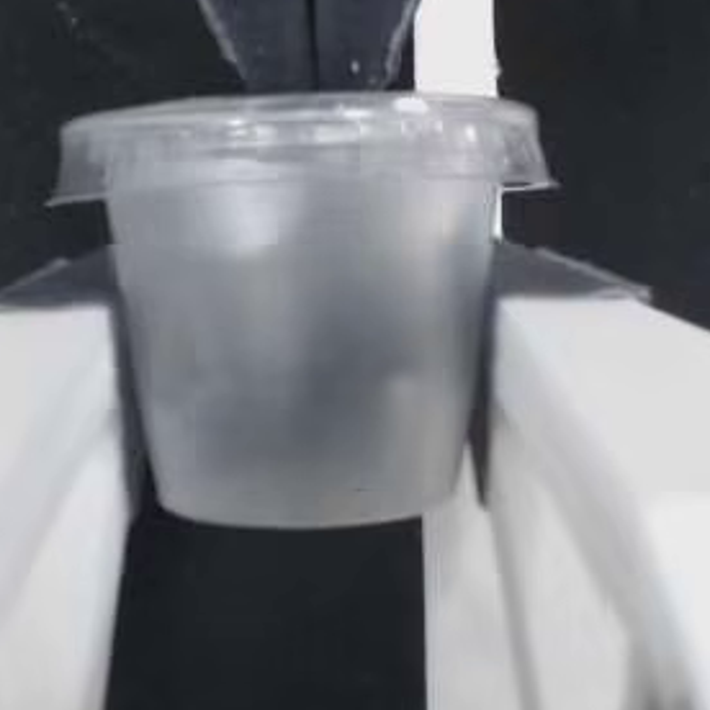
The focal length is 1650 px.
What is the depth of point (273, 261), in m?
0.105
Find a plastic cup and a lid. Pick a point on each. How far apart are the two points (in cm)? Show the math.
Plastic cup: at (304, 240), depth ~ 10.5 cm
Lid: at (207, 140), depth ~ 10.5 cm
Gap in the image plane ~ 0.9 cm
Depth gap = 10.5 - 10.5 = 0.0 cm
Distance = sqrt(gap in the image plane**2 + depth gap**2) = sqrt(0.9**2 + 0.0**2) = 0.9 cm
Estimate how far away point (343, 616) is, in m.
0.150
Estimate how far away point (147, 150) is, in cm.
10.7
